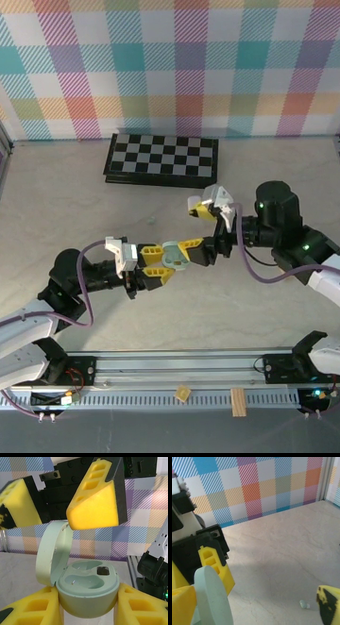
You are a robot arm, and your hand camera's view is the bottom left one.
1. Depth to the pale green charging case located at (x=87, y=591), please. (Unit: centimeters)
6.9 cm
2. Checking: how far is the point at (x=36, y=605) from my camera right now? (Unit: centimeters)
6.9 cm
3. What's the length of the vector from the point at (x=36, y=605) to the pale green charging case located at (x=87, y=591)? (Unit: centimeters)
2.6 cm
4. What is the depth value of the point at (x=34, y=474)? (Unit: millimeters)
699 mm
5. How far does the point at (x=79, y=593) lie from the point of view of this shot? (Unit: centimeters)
6.8 cm
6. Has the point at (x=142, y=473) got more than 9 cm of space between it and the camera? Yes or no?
yes
